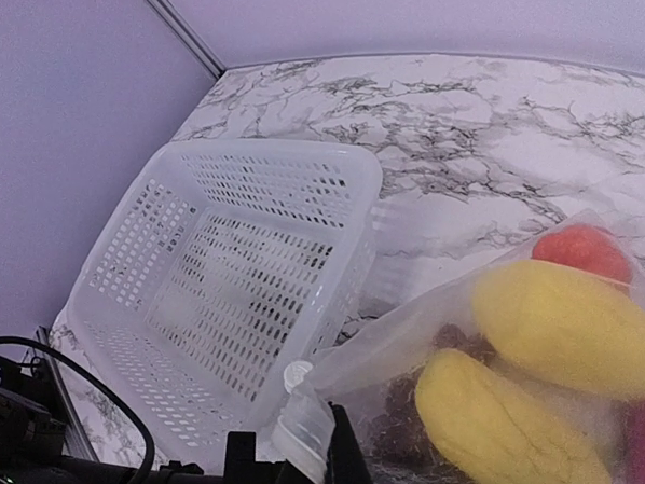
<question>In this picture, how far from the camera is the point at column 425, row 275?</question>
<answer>About 31.2 cm.</answer>
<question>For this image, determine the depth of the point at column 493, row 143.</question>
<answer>That's 34.0 cm.</answer>
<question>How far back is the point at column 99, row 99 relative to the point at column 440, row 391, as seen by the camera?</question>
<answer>47.5 cm.</answer>
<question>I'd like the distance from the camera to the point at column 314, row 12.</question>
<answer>The camera is 52.2 cm from the point at column 314, row 12.</answer>
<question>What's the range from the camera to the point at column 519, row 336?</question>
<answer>The point at column 519, row 336 sits about 16.4 cm away.</answer>
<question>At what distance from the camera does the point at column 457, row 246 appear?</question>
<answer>About 30.9 cm from the camera.</answer>
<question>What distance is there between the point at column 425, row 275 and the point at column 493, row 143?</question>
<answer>Approximately 15.6 cm.</answer>
